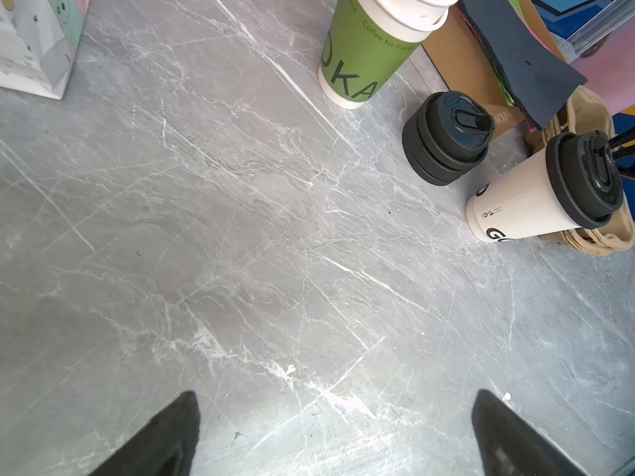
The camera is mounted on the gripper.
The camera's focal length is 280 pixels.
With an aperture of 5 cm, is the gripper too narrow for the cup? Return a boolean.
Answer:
True
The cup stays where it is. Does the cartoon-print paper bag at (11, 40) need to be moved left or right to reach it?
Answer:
Right
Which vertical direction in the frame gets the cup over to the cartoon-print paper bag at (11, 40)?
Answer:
Up
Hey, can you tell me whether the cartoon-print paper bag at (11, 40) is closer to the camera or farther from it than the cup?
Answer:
Closer
